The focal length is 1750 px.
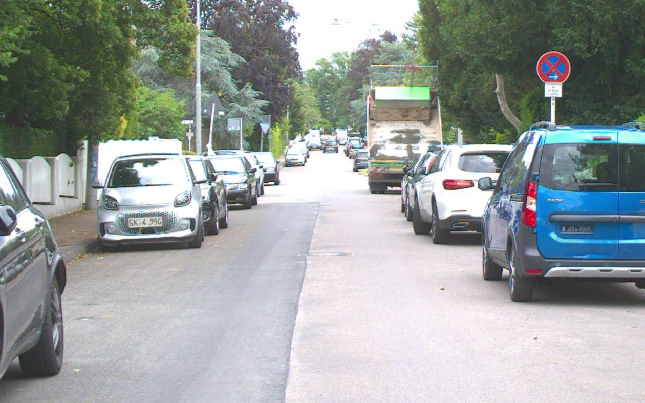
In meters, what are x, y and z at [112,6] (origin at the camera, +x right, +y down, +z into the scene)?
(-3.87, -3.56, 32.33)

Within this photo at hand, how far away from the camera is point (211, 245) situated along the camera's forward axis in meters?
28.2

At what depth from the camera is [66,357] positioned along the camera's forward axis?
12.0 metres

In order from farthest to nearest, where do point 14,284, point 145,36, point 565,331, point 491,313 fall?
point 145,36 → point 491,313 → point 565,331 → point 14,284

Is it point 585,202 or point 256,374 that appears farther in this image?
point 585,202

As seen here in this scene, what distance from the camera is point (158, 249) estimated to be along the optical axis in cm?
2859

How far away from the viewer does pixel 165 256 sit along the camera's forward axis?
27.0 metres

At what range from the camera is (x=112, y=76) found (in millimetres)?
37866

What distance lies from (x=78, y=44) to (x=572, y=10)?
11.5 meters

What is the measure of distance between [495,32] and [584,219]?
2580 cm

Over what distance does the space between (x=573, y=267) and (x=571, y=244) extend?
0.24 meters

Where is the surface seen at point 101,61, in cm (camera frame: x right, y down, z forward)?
(-480, -302, 3810)

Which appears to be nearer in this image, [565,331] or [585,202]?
[565,331]

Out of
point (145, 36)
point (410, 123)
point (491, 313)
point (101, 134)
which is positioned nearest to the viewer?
point (491, 313)

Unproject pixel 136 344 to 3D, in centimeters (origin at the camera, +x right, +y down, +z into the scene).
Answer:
(-150, 115, 1427)

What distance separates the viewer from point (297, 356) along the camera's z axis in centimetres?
1338

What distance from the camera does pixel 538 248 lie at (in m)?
17.3

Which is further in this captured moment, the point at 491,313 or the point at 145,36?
the point at 145,36

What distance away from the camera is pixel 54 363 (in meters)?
12.0

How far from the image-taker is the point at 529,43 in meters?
42.1

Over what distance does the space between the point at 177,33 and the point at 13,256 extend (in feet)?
84.9

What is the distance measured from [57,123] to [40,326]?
31648 mm

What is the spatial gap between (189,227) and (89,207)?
12860 mm
